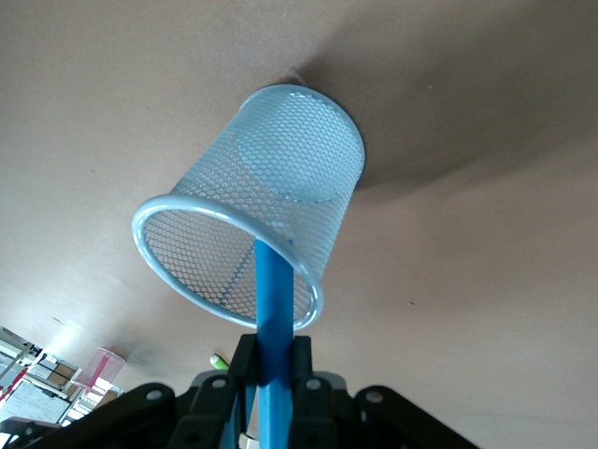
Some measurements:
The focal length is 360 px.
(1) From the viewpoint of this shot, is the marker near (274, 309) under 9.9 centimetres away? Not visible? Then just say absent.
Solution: No
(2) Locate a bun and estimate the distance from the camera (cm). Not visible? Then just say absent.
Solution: absent
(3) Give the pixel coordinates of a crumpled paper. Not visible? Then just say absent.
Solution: absent
